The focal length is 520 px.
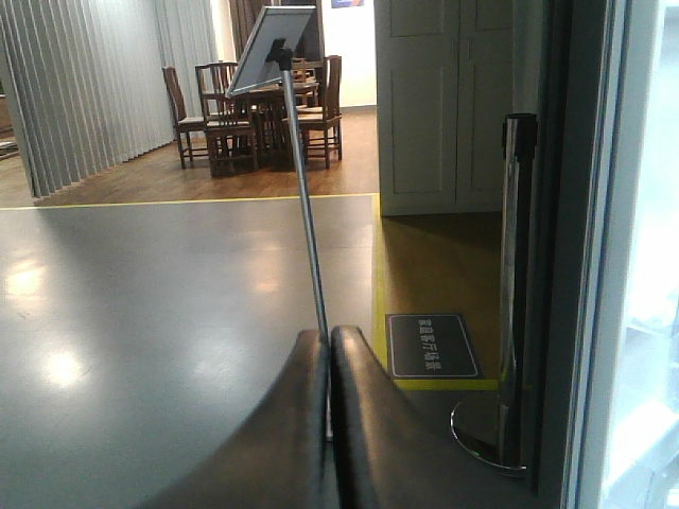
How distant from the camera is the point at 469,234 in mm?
2970

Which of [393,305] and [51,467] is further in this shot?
[393,305]

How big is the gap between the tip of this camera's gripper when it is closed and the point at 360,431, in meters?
0.04

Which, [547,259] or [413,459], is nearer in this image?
[413,459]

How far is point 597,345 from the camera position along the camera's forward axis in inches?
25.76

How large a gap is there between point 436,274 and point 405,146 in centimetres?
110.5

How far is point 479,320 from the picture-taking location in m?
2.05

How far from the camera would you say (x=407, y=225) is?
3.21 m

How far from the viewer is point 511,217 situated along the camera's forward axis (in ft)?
4.13

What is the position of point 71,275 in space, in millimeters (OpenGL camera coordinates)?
(-1341, -224, -2803)

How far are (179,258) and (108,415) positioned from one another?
4.425 ft

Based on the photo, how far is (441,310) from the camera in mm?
2148

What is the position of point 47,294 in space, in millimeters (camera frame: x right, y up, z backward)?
(-1353, -299, -2583)

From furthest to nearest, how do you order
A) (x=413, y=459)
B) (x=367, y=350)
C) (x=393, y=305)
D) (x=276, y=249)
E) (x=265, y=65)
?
1. (x=276, y=249)
2. (x=393, y=305)
3. (x=265, y=65)
4. (x=367, y=350)
5. (x=413, y=459)

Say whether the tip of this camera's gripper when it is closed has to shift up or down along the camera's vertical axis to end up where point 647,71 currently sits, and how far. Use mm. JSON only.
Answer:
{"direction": "up", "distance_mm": 199}

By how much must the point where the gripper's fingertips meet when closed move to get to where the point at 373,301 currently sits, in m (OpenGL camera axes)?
(0.214, -0.267, -2.137)

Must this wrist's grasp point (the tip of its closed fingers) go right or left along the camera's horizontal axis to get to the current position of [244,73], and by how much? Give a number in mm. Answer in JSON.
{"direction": "left", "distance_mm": 182}

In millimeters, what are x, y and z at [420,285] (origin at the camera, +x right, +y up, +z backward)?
(438, -241, -2380)

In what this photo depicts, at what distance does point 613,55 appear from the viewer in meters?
0.56

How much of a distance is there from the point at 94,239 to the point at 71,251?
0.22m

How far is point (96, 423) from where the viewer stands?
1.60 meters

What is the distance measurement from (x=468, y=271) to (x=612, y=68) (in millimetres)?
1993

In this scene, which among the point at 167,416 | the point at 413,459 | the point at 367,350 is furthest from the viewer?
the point at 167,416

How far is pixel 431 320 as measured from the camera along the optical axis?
2.09 m

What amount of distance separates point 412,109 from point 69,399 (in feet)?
7.86

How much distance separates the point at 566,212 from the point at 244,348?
59.70 inches

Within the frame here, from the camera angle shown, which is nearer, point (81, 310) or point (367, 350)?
point (367, 350)
